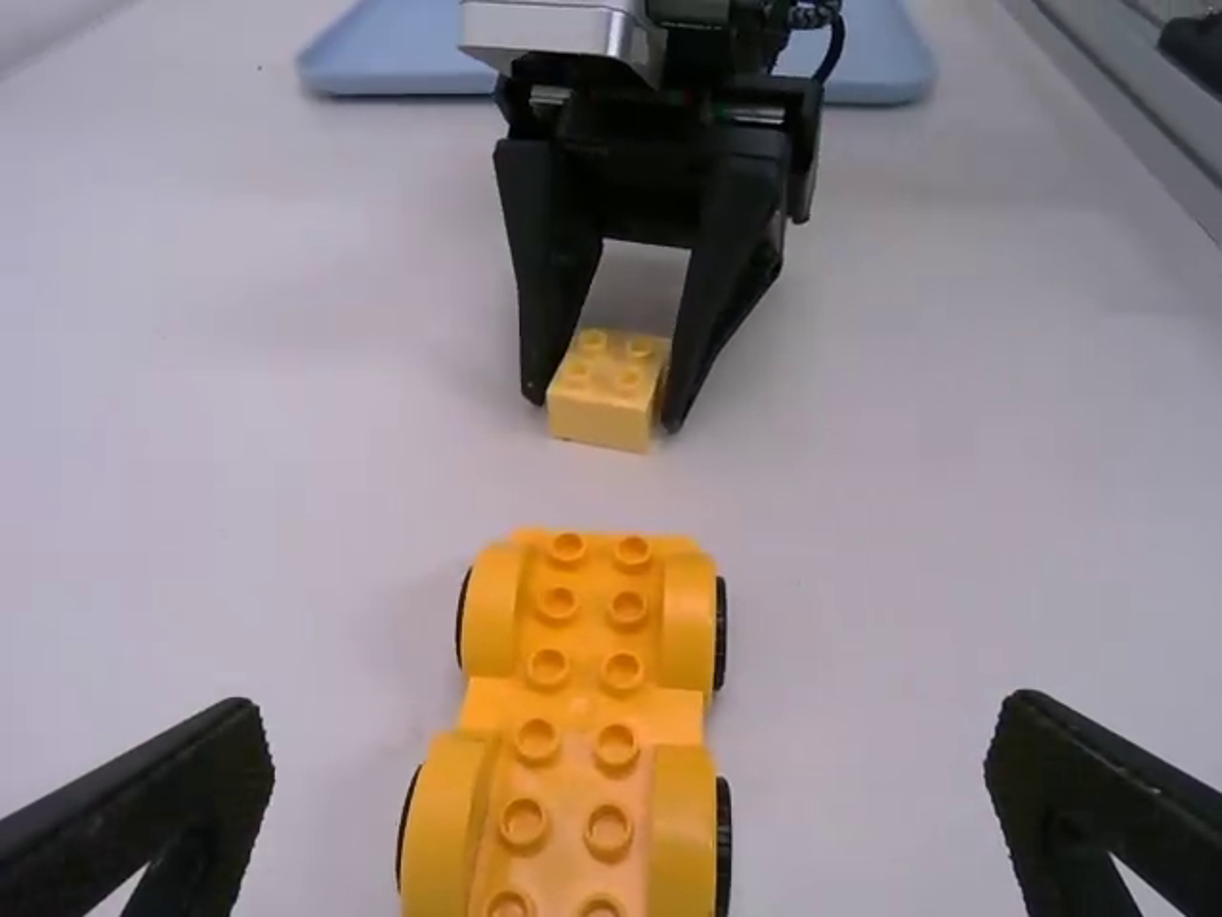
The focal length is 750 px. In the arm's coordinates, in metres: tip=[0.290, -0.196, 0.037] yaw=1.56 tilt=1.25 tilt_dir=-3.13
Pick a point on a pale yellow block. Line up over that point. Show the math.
Pale yellow block: pixel (604, 392)
Spot straight below the gripper: (651, 869)
Error right in the picture ≈ -0.012 m
Error up in the picture ≈ 0.137 m
Picture right, in the arm's axes = (cos(yaw), sin(yaw)) = (cos(1.56), sin(1.56)) = (0.011, 1.000)
Picture up, in the arm's axes = (-sin(yaw), cos(yaw)) = (-1.000, 0.011)
Move = error right × picture right + error up × picture up = -0.012 × (0.011, 1.000) + 0.137 × (-1.000, 0.011) = (-0.137, -0.010) m
New position = tip + move = (0.290, -0.196) + (-0.137, -0.010) = (0.153, -0.206) m
Distance to move = √((-0.137)² + (-0.010)²) = 0.137 m
Lined up already (within 0.02 m)? 0.137 ≥ 0.02, so no
